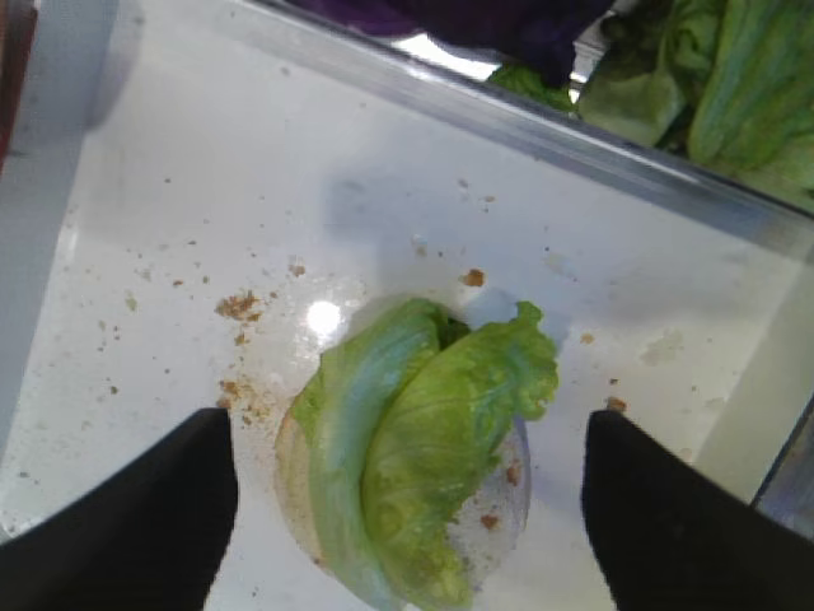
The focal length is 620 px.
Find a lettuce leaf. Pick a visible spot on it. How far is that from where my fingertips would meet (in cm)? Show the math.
Where the fingertips would meet: pixel (409, 458), depth ≈ 11.9 cm
Lettuce leaf: pixel (430, 455), depth ≈ 18.5 cm
Ahead = object depth - fingertip depth = 18.5 - 11.9 = 6.6 cm
Right of the fingertips ≈ 0.6 cm
Down from the fingertips ≈ 1.7 cm
Total distance = √(ahead² + right² + down²) = √(6.6² + 0.6² + 1.7²) = 6.8 cm
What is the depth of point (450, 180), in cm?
20.4
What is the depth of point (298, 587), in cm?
24.0
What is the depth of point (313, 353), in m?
0.220
